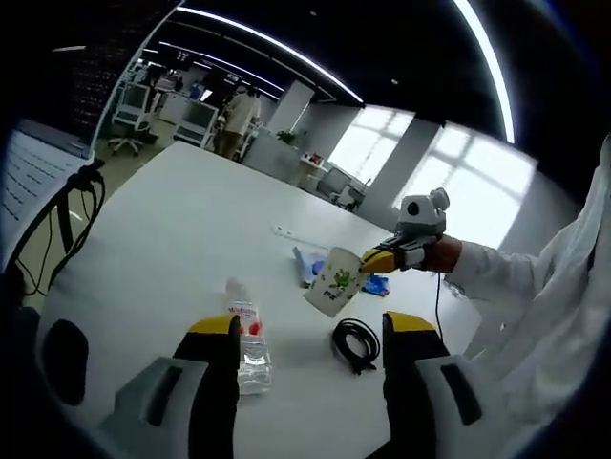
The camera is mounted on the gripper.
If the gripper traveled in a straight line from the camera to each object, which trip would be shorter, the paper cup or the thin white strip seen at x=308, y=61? the paper cup
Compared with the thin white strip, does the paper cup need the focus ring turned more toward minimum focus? yes
